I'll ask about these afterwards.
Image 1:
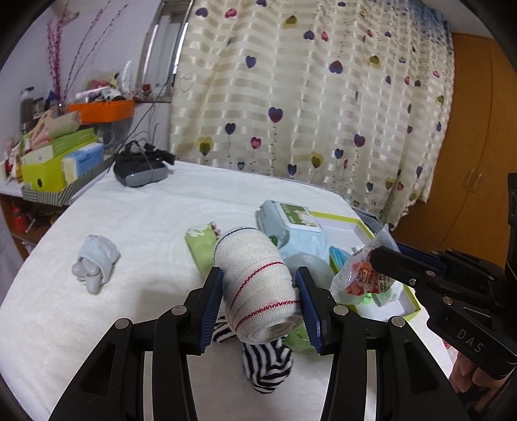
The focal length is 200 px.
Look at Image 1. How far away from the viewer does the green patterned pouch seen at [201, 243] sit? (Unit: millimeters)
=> Approx. 279 mm.
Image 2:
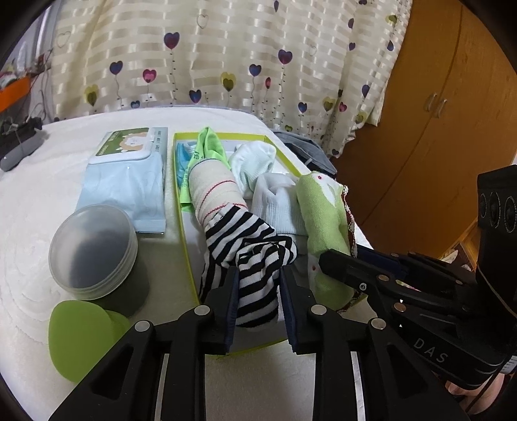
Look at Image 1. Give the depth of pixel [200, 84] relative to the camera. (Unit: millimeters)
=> Approx. 532 mm.
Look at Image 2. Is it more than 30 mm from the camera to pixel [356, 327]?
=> Yes.
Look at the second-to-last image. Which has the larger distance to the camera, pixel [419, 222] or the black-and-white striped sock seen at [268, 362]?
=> Pixel [419, 222].
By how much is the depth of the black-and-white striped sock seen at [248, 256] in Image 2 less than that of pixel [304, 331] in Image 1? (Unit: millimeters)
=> 48 mm.
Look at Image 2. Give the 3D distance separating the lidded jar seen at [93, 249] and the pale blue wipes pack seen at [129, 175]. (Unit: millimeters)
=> Approx. 72 mm.
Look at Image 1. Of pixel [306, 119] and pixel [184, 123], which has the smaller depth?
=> Pixel [184, 123].
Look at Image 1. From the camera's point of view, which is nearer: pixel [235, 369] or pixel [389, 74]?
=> Pixel [235, 369].
